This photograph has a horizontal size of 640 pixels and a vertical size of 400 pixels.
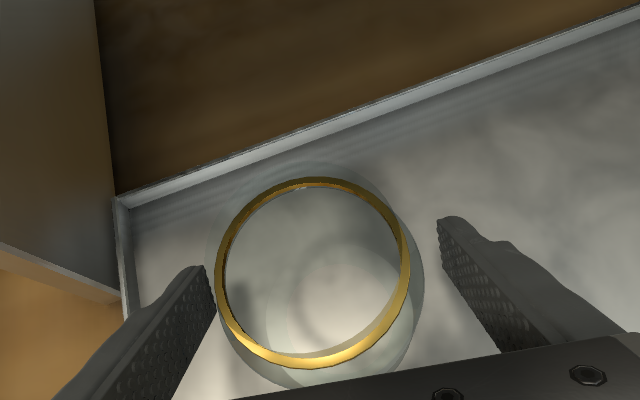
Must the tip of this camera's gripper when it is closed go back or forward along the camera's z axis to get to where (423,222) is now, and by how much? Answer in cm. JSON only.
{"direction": "forward", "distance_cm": 4.9}

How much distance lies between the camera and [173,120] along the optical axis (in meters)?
0.298

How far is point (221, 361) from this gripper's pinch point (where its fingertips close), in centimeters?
8.2

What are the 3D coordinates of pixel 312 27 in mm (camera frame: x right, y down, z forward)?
(-6, -134, 319)

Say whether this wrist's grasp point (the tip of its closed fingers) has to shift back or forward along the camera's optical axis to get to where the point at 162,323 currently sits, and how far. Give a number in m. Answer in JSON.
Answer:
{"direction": "back", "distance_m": 0.046}

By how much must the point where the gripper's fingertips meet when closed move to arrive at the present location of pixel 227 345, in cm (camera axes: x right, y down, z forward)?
(-5.0, 4.7, 3.5)

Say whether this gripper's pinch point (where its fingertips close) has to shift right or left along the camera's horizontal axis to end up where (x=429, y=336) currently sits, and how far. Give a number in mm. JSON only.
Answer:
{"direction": "right", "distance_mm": 53}

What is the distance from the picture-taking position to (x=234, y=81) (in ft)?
1.005

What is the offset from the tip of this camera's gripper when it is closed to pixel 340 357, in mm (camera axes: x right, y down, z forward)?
(5, 16, -64)

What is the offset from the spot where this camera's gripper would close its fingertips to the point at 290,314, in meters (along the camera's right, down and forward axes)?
(-0.017, 0.032, 0.037)

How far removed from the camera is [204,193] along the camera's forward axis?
0.262m

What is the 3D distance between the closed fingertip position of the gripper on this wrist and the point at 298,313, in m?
0.050

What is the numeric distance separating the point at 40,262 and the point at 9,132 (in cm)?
6.4

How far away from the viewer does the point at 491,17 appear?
29.7 centimetres

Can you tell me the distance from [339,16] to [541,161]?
0.604ft

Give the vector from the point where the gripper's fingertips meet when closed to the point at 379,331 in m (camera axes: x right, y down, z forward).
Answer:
(0.016, 0.009, -0.062)

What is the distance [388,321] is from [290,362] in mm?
31

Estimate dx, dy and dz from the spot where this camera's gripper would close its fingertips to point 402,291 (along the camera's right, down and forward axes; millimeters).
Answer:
(24, -2, -58)

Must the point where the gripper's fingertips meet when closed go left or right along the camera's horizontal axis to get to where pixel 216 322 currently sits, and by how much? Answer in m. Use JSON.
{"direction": "left", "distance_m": 0.058}

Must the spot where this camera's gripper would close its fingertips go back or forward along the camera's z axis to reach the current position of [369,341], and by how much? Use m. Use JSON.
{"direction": "back", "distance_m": 0.063}
